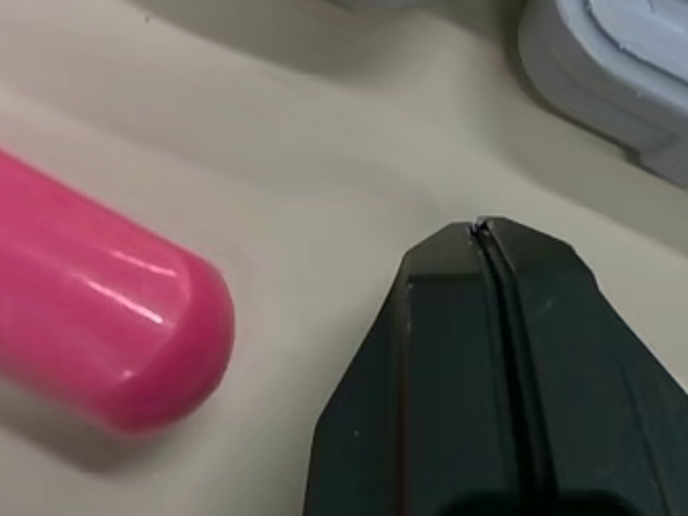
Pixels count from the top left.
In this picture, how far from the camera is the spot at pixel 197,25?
11.6 cm.
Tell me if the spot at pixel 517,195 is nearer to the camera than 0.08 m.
No.
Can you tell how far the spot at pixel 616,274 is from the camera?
11.9 cm.
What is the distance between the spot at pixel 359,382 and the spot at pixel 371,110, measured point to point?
5.6 cm.
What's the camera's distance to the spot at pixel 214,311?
9.1 cm.
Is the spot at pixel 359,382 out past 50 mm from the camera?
Yes.
